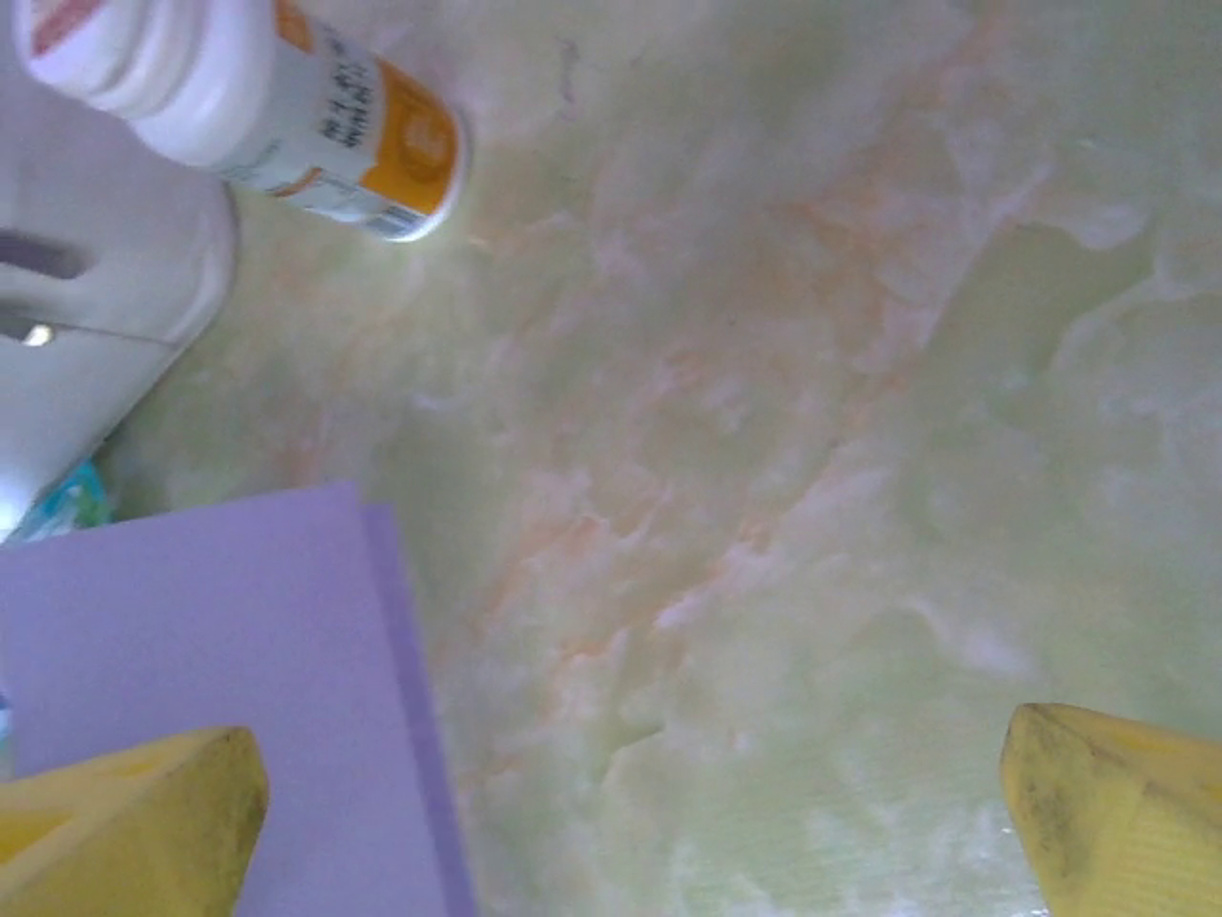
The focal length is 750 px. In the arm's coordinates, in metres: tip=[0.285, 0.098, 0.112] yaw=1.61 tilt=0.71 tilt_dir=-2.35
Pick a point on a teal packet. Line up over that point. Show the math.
Teal packet: pixel (67, 503)
Where the gripper would land: (839, 627)
Offset right in the image ≈ -0.333 m
Offset up in the image ≈ 0.038 m
Image right, in the arm's axes = (cos(yaw), sin(yaw)) = (cos(1.61), sin(1.61)) = (-0.039, 0.999)
Image up, in the arm's axes = (-sin(yaw), cos(yaw)) = (-0.999, -0.039)
Move = offset right × image right + offset up × image up = -0.333 × (-0.039, 0.999) + 0.038 × (-0.999, -0.039) = (-0.025, -0.334) m
New position = tip + move = (0.285, 0.098) + (-0.025, -0.334) = (0.260, -0.236) m
Length of the move = √((-0.025)² + (-0.334)²) = 0.335 m
Already lined up (within 0.02 m)? 0.335 ≥ 0.02, so no
